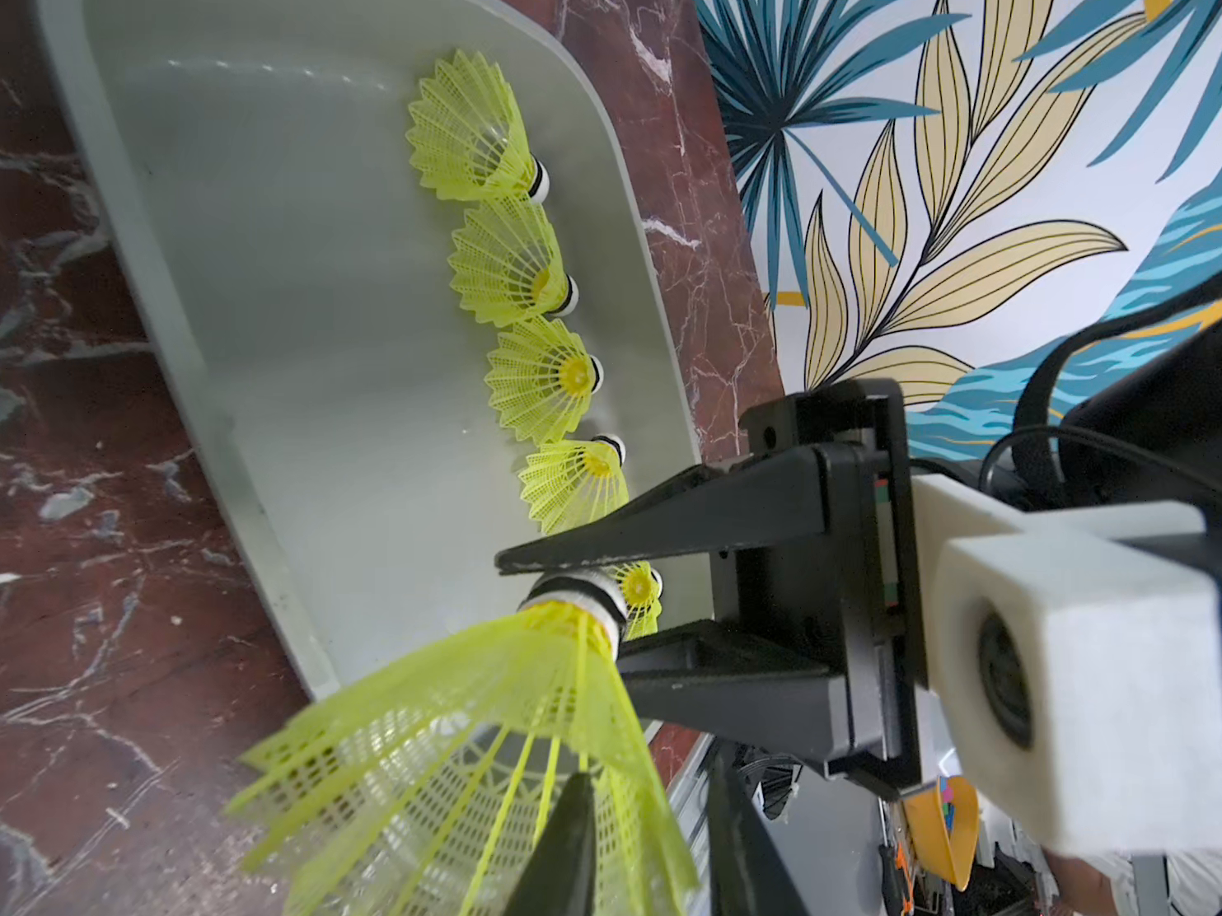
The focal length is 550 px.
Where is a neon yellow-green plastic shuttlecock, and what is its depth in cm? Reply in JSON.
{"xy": [573, 476], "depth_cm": 34.2}
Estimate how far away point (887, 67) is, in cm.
56.6
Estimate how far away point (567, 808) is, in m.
0.083
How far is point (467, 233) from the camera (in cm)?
29.9
